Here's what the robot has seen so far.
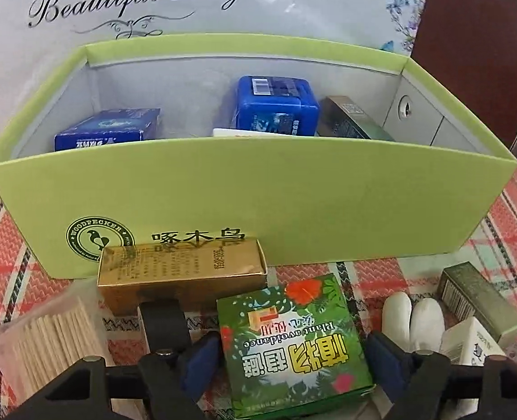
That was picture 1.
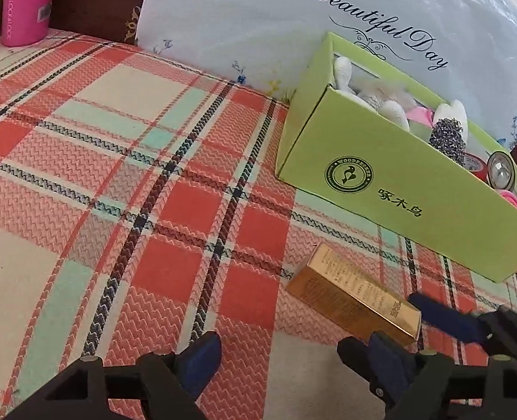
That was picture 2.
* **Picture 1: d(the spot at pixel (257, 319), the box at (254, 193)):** 54 mm
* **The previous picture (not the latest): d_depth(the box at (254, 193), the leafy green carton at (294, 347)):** 22 mm
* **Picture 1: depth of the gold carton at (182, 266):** 152 mm
